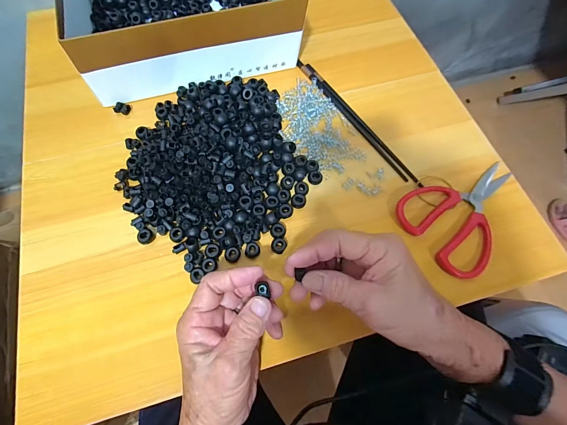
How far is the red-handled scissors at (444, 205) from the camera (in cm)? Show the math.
Opposite edges: (396, 221), (511, 174)
Physical size parallel to the image plane ≈ 14.8 cm
Apparent size = √((511 − 396)² + (221 − 174)²) = 124 px
Focal length ≈ 300 px
Depth = focal length × physical size / apparent size = 300 × 14.8 / 124 = 35.8 cm
